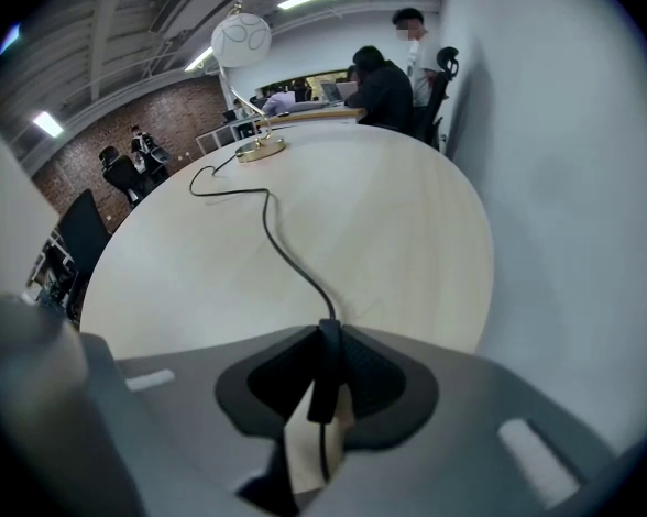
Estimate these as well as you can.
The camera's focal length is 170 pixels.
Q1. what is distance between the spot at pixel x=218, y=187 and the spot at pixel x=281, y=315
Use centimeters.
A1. 33.2 centimeters

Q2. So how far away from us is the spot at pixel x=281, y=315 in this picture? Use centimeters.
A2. 12.8 centimeters

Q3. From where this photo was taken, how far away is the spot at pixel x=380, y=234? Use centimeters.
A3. 16.5 centimeters

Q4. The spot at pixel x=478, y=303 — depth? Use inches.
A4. 4.2 inches

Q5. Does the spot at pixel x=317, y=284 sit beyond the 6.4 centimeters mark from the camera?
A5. Yes

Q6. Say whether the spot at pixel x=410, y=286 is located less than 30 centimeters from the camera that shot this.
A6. Yes

